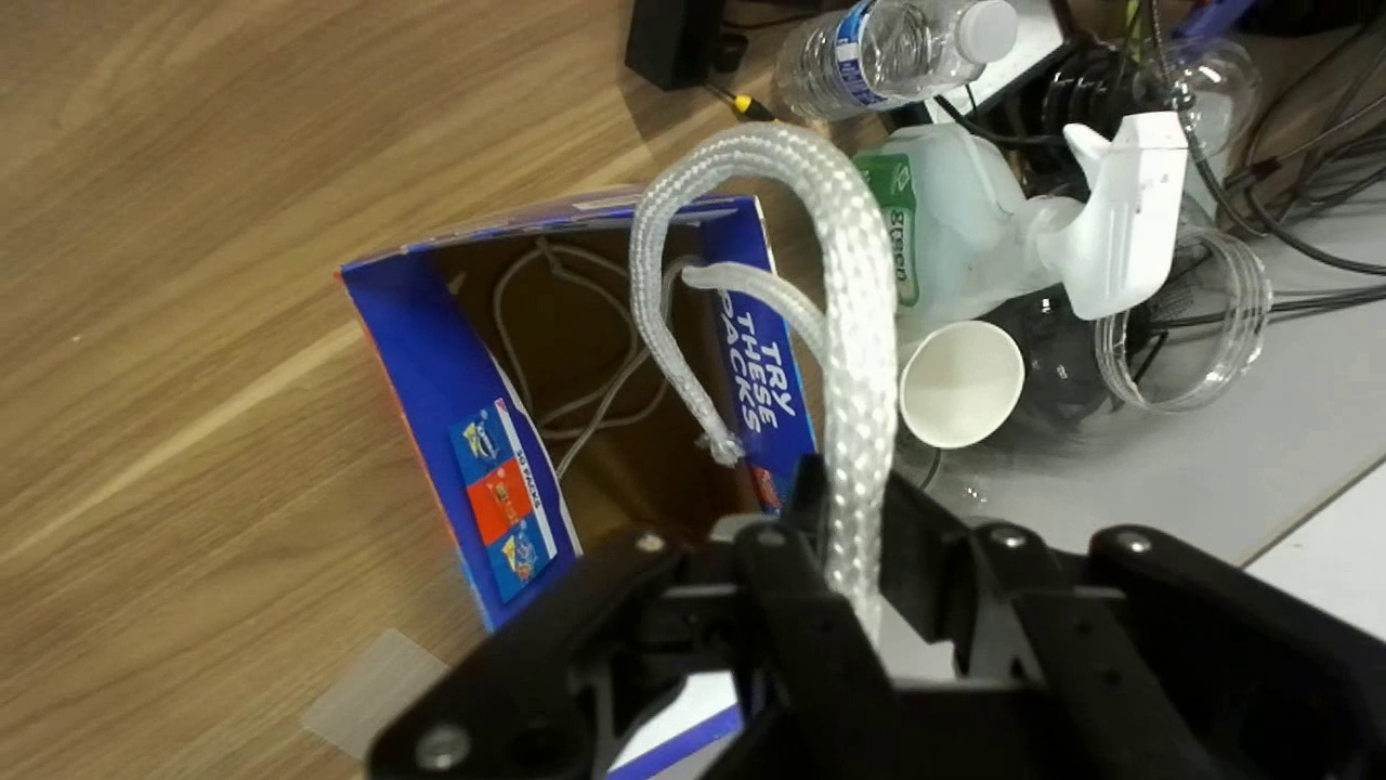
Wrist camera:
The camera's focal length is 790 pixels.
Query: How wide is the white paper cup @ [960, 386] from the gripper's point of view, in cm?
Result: Close to 8.0 cm.
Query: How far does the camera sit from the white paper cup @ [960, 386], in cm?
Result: That's 55.6 cm.
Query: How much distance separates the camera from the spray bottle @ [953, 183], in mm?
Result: Its depth is about 467 mm.
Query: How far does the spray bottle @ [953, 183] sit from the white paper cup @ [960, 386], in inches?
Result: Somewhere around 6.0 in.
